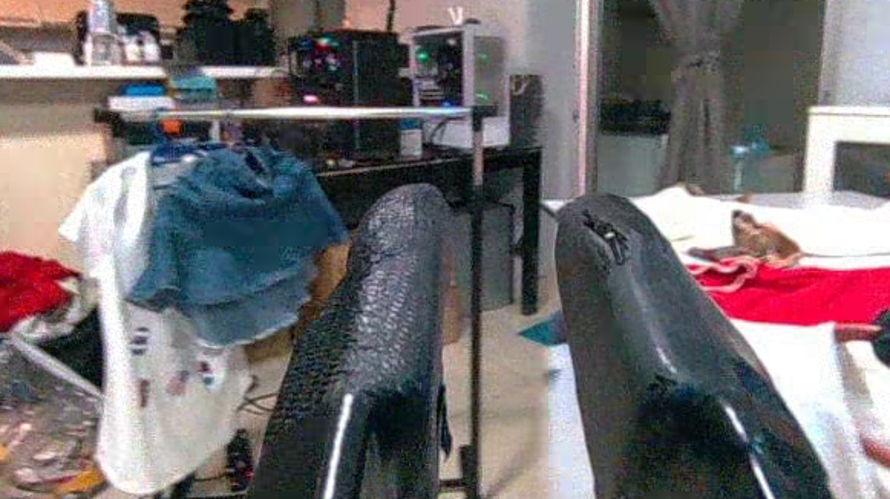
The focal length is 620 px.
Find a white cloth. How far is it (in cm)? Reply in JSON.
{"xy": [172, 394], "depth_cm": 111.6}
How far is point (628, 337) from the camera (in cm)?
6.7
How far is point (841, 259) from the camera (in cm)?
91.0
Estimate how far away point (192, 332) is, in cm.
113.5
